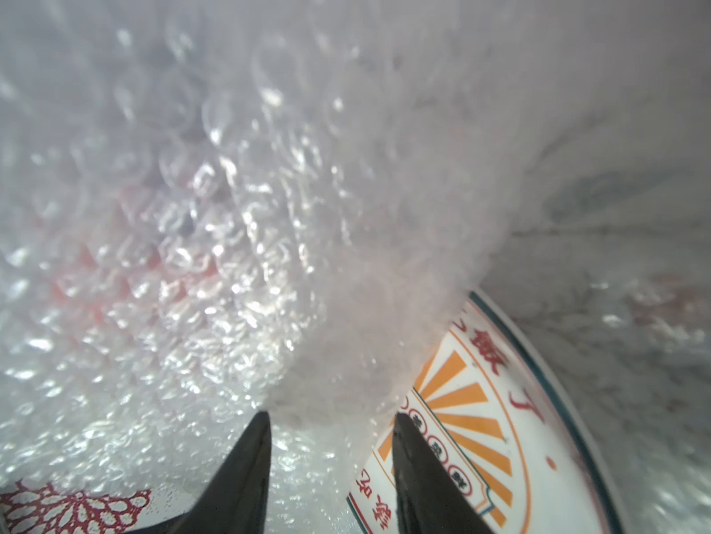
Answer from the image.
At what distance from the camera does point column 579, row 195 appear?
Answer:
8.5 centimeters
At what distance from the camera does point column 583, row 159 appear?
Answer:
8.3 centimeters
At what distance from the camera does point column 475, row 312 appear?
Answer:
10.0 centimeters
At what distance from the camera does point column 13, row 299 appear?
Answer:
5.8 centimeters
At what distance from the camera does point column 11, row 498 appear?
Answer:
42.5 centimeters
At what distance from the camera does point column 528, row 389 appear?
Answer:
9.2 centimeters
